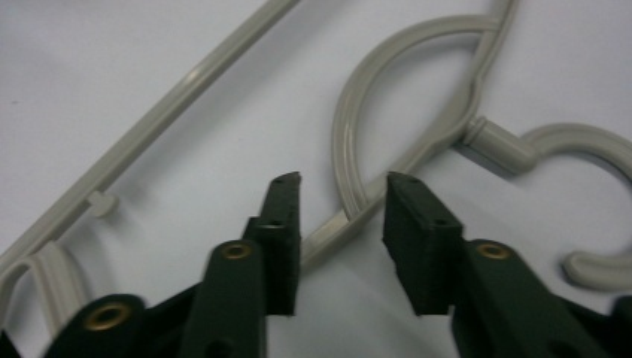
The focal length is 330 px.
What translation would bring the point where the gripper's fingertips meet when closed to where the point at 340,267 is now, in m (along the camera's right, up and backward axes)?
(0.000, -0.025, -0.004)

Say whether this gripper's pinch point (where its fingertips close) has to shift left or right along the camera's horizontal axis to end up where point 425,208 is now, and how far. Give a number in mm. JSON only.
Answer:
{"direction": "right", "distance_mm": 17}

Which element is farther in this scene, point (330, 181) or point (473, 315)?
point (330, 181)

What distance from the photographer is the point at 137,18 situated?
0.581ft

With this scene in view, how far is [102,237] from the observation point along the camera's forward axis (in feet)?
0.41

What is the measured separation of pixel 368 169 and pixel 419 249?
0.06 meters

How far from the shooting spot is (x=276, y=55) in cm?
15.9

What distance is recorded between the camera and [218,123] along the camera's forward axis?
145 mm

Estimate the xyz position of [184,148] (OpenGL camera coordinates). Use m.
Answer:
(-0.057, 0.013, -0.141)

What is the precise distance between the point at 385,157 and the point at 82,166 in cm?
13.0

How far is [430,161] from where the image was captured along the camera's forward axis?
132mm

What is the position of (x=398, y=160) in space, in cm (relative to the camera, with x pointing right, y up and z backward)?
(3.3, 0.7, -13.0)

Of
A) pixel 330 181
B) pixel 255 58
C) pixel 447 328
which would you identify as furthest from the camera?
pixel 255 58

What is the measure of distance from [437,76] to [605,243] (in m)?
0.09

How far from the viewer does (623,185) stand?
123mm

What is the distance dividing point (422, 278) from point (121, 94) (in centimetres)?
15.7

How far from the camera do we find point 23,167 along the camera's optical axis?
0.14m

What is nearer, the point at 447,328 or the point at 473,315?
the point at 473,315

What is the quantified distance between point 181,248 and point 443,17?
0.16m

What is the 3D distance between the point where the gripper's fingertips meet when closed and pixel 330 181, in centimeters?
1.9

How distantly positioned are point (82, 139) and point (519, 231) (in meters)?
0.19

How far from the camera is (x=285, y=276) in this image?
74 mm

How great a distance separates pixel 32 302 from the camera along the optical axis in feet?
0.38

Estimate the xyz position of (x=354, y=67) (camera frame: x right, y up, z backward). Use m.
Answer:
(0.018, 0.053, -0.154)

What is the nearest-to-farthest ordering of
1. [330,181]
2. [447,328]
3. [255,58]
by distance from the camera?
1. [447,328]
2. [330,181]
3. [255,58]

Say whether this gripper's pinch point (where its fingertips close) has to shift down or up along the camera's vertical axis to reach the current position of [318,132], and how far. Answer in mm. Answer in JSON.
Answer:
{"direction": "up", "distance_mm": 27}
